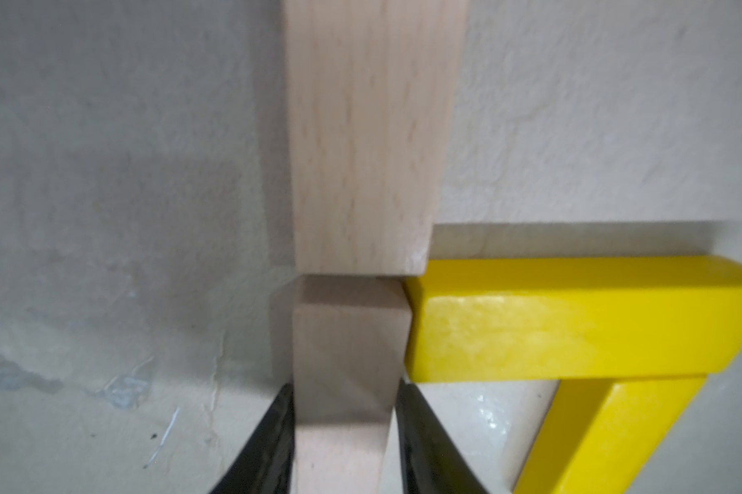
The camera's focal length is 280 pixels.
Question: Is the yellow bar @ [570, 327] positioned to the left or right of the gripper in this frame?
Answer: For the yellow bar @ [570, 327], it's right.

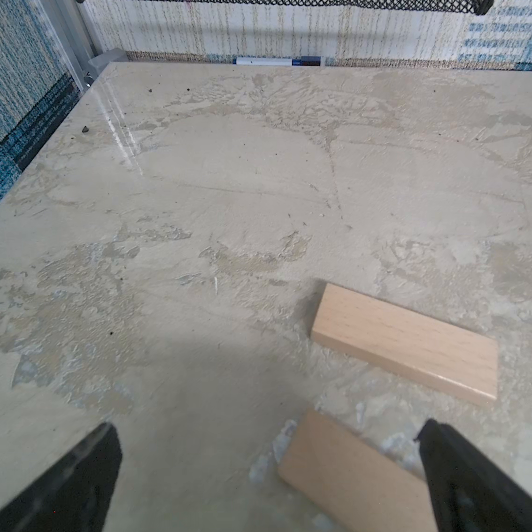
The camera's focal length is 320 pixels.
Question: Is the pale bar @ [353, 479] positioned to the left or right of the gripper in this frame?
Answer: For the pale bar @ [353, 479], it's right.

